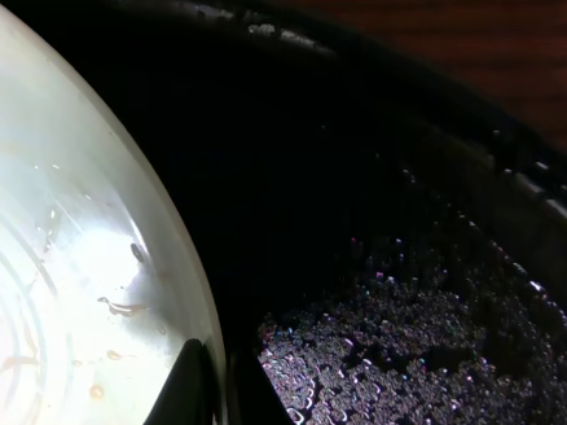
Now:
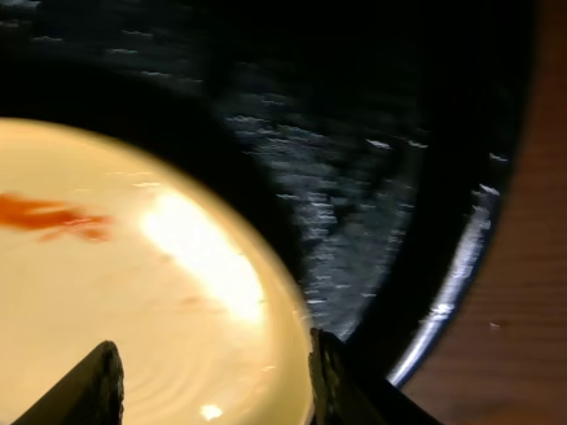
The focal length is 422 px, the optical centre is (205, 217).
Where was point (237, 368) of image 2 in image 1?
out of view
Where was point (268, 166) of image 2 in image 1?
out of view
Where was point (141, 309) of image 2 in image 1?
out of view
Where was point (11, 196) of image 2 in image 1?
out of view
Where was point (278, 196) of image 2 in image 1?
out of view
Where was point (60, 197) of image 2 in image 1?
out of view
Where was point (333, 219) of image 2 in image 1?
out of view
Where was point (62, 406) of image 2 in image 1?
on the gripper
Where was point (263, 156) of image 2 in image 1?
out of view
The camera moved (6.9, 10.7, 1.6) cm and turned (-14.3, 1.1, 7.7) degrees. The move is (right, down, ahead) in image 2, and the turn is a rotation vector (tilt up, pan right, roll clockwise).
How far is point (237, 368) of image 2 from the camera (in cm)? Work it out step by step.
Same point in image 1: out of view, so can't triangulate
Depth by eye ≈ 16.0 cm
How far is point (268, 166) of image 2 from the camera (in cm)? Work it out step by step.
Same point in image 1: out of view, so can't triangulate
Depth by eye ≈ 13.0 cm
